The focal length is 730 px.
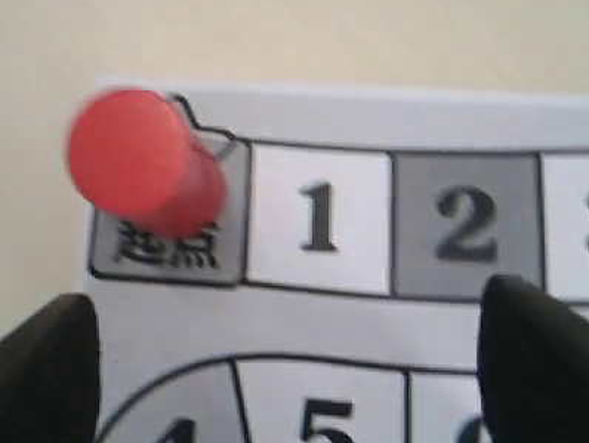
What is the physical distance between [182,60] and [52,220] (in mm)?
70

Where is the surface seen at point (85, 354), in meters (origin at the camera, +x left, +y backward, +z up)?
(0.031, -0.110, -0.020)

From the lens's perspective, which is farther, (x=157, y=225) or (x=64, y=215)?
(x=64, y=215)

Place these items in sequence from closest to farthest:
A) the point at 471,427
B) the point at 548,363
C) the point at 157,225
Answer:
the point at 548,363, the point at 157,225, the point at 471,427

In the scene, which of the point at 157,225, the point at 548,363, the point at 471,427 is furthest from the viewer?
the point at 471,427

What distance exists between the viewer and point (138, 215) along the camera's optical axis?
0.187m

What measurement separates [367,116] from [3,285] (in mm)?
133

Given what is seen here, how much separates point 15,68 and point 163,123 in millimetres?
95

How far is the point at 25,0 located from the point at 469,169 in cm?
16.6

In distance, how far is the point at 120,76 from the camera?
248 mm

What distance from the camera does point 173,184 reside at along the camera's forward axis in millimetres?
185

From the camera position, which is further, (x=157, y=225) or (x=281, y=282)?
(x=281, y=282)

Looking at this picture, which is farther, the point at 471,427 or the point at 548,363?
the point at 471,427

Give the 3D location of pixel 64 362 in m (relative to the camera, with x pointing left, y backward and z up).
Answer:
(0.032, -0.101, -0.019)

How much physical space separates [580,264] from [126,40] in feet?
0.549

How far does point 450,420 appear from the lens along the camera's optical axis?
0.759ft

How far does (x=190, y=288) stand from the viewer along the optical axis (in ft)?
0.787

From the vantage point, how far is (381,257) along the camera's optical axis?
23.8cm

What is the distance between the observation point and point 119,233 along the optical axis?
243mm

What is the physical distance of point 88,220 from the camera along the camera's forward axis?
243 millimetres

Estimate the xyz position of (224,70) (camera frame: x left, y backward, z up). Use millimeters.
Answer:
(24, -248, 52)

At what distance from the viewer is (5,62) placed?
0.823ft

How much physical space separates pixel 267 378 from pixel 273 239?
4.4cm
